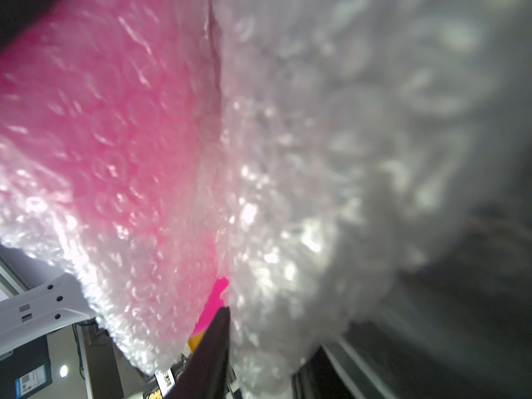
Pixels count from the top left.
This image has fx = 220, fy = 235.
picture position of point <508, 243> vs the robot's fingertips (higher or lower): Higher.
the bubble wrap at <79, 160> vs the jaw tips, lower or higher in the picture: Higher.
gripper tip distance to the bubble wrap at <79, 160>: 3.3 inches.
